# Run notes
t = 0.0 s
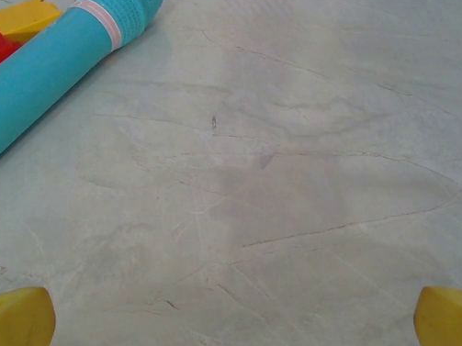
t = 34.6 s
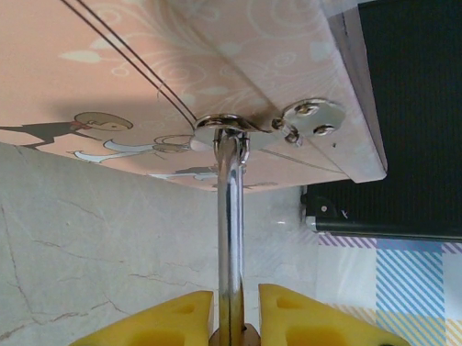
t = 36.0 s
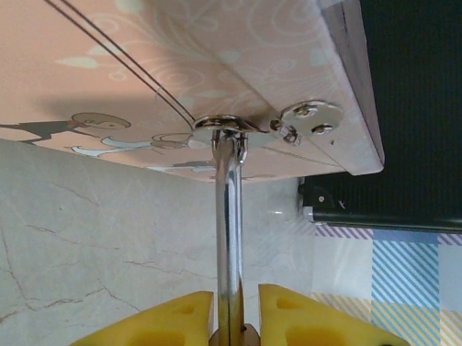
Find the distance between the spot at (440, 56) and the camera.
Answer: Somewhere near 15.5 inches.
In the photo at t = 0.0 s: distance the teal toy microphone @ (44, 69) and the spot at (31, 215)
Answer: 3.3 inches or so.
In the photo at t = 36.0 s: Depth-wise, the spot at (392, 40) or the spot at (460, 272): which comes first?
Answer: The closer one is the spot at (392, 40).
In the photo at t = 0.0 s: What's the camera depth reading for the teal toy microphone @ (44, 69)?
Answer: I'd say 7.9 inches.
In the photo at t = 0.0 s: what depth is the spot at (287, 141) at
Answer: Around 8.0 inches.
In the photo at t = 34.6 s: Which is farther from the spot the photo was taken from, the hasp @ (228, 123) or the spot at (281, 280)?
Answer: The spot at (281, 280), I'd say.
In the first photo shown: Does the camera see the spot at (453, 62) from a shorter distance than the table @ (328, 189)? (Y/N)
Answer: N
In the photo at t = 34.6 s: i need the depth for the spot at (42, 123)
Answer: Roughly 3.3 inches from the viewpoint.
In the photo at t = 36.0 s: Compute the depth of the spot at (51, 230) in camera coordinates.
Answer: 5.2 inches.
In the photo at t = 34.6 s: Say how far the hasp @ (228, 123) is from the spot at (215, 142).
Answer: Roughly 0.3 inches in a straight line.
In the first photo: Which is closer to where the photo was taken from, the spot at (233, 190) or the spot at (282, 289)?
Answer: The spot at (282, 289) is nearer.
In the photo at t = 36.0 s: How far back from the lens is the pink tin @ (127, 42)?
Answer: 2.1 inches or so.
